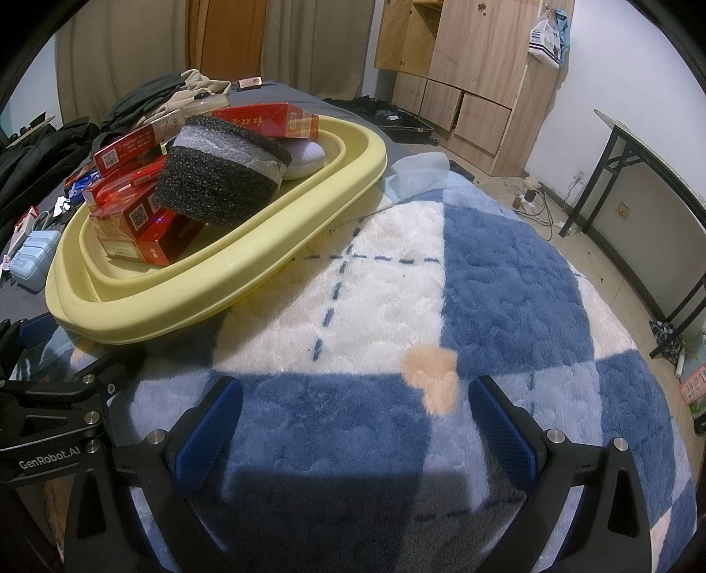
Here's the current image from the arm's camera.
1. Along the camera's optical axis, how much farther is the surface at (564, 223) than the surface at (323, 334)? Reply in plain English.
Close to 102.5 cm.
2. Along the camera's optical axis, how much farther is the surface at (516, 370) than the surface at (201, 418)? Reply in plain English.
Close to 4.7 cm.
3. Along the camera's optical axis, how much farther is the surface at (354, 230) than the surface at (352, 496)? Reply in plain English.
Close to 8.9 cm.
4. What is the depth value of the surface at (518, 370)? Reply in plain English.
Around 11.7 cm.
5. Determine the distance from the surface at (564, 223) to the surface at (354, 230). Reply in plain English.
The distance is about 156.6 cm.
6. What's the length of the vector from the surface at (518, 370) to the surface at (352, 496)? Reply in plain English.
That's roughly 9.8 cm.
